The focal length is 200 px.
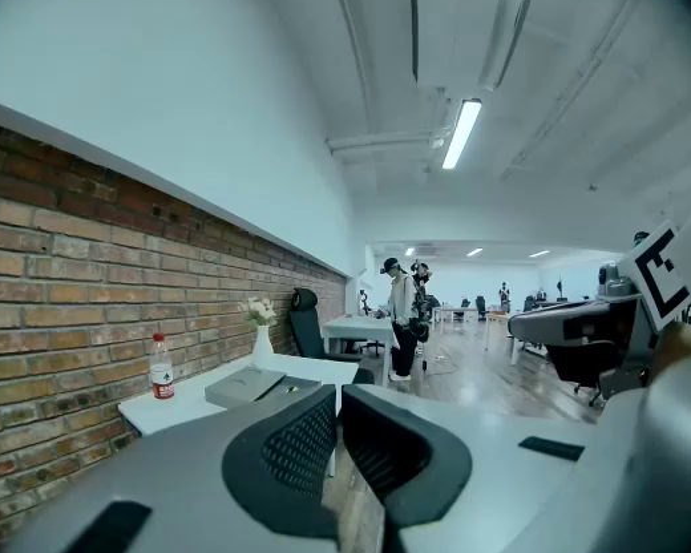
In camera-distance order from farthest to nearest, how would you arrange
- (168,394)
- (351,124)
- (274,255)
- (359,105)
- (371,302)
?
1. (371,302)
2. (351,124)
3. (359,105)
4. (274,255)
5. (168,394)

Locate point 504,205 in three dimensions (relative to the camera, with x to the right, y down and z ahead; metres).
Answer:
(2.780, -1.281, 2.961)

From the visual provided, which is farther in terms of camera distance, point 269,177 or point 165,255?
point 269,177

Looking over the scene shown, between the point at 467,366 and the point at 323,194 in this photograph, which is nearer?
the point at 323,194

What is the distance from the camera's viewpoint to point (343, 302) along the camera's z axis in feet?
10.729

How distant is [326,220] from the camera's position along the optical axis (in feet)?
6.436

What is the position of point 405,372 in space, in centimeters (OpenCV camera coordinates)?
(77.3, 120.6, 231.8)

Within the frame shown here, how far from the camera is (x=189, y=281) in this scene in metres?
0.653

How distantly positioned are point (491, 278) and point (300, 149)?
218.70 inches

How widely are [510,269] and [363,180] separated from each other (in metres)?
4.725

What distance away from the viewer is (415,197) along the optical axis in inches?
129.74

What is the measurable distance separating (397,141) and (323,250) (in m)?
1.438

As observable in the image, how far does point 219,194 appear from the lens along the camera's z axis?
2.138 ft

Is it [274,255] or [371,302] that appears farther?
[371,302]

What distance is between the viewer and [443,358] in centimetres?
313.7

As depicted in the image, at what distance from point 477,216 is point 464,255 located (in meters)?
2.219

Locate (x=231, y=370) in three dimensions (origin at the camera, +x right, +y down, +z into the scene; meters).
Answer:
(-0.500, 0.410, 0.752)

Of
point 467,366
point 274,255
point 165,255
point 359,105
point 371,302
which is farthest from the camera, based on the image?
point 371,302

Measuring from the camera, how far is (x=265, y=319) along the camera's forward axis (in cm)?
84.3

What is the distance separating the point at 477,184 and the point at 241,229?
12.548ft

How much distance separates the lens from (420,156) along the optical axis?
8.007 feet

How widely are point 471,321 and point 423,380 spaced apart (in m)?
3.831

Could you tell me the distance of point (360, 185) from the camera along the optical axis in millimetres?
3246
